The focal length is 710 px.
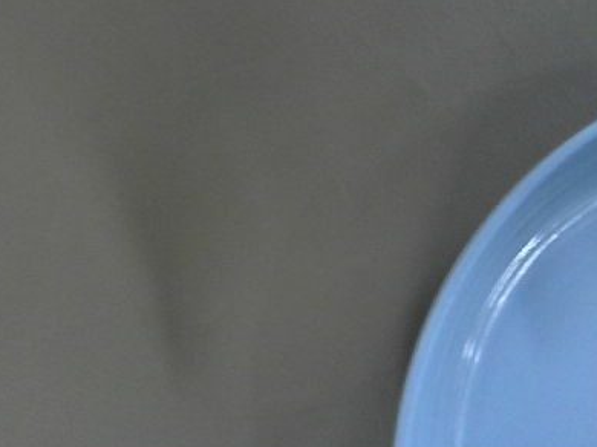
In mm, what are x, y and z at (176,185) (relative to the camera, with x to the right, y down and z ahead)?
(-32, -10, 187)

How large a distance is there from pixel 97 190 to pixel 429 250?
0.092 m

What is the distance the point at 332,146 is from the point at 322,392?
68mm

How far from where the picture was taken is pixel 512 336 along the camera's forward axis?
197 mm

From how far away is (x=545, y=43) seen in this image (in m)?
0.200

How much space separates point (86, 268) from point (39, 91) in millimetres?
48

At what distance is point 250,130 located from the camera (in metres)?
0.189

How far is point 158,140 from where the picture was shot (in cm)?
18.5

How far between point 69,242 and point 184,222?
30mm

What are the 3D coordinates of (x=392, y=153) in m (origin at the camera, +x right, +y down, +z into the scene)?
(0.026, -0.019, 0.196)

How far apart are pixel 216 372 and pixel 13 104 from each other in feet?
0.291

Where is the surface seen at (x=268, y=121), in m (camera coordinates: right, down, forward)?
(-0.008, -0.027, 0.189)

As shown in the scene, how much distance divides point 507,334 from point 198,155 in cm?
9.6

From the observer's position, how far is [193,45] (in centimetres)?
18.4

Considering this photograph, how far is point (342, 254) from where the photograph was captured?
0.645ft

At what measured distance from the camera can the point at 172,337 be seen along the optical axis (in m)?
0.191

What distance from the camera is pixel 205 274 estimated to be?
0.625 ft

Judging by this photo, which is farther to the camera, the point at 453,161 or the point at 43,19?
the point at 453,161

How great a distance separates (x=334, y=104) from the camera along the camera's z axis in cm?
19.2
